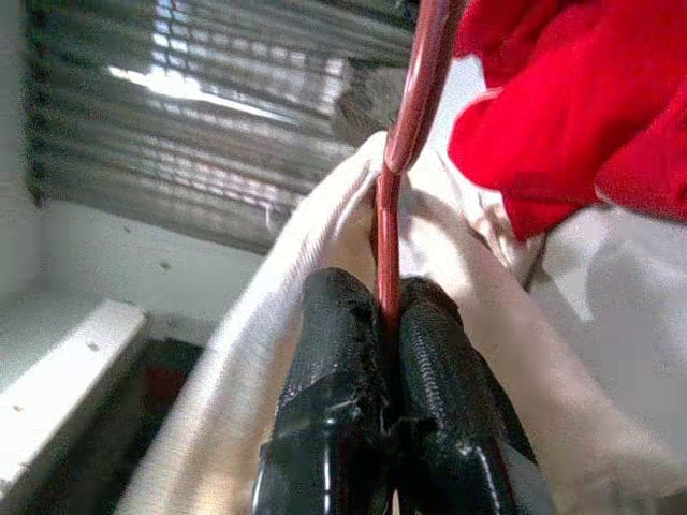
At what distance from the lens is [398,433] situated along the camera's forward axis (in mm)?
61

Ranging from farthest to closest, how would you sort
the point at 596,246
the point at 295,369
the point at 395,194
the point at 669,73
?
1. the point at 596,246
2. the point at 669,73
3. the point at 395,194
4. the point at 295,369

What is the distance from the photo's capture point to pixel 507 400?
0.219 ft

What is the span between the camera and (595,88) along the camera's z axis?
0.636 feet

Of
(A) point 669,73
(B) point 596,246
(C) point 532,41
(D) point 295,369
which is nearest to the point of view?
(D) point 295,369

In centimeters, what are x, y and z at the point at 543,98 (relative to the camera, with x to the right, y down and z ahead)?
(10.3, -8.0, 22.1)

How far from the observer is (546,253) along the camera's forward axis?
10.54 inches

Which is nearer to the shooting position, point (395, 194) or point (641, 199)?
point (395, 194)

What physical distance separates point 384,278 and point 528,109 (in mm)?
192

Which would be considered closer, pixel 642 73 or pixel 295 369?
pixel 295 369

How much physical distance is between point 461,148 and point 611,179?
0.441 ft

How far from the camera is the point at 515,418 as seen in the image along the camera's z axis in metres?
0.06

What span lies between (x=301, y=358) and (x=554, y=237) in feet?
0.79

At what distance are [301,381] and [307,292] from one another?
2.5 centimetres

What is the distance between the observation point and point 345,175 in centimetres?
13.1

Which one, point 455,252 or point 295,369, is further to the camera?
point 455,252

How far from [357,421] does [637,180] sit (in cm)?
16.4

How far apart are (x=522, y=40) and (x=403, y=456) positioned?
310 millimetres

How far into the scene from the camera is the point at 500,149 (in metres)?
0.25

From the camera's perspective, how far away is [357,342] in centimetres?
6.6

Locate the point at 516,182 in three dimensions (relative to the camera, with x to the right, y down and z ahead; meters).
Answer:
(0.098, -0.040, 0.242)

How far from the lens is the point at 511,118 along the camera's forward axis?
24.6cm

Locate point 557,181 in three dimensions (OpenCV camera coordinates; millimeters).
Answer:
(109, -37, 218)
